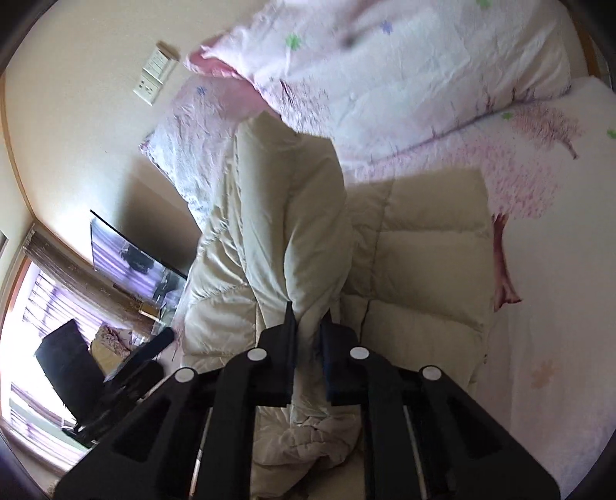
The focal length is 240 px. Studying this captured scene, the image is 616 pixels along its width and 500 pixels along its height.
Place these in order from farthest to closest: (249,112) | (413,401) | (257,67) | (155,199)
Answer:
(155,199) > (249,112) > (257,67) > (413,401)

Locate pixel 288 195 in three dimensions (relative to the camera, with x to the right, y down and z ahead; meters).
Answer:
(-0.008, -0.028, 0.114)

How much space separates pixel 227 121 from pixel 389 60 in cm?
31.8

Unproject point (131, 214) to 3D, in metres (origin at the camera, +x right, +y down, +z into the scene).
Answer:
(-0.809, -0.180, 0.884)

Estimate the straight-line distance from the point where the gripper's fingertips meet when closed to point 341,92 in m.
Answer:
0.30

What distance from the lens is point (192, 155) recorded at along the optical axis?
0.47m

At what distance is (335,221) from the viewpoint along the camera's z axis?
0.373 ft

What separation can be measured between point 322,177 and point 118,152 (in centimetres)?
90.5

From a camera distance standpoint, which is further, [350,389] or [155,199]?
[155,199]

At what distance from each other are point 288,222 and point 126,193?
103.1 cm

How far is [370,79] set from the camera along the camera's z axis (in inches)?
9.39

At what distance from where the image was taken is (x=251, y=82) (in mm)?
332

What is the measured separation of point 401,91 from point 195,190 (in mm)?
509

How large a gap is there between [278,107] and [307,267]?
1.204 feet

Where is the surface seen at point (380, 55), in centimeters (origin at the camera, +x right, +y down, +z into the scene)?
(9.2, -23.9, 20.1)

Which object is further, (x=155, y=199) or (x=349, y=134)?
(x=155, y=199)

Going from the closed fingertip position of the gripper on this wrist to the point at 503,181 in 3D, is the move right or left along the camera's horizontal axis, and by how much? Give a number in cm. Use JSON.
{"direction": "right", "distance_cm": 20.2}

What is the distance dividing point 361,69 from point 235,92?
0.824 feet

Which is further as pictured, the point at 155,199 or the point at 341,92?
the point at 155,199

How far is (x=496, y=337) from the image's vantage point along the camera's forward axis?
12.4cm

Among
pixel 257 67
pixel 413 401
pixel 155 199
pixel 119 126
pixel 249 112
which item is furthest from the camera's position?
pixel 155 199

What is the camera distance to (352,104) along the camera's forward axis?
28.4 centimetres

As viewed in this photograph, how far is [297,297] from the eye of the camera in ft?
0.36

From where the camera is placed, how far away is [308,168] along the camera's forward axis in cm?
11.4

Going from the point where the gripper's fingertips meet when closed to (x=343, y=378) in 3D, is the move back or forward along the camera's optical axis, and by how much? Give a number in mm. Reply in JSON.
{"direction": "back", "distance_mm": 62}

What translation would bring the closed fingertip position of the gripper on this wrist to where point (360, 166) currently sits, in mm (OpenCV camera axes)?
(82, -164, 201)

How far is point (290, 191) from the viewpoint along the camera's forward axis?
114mm
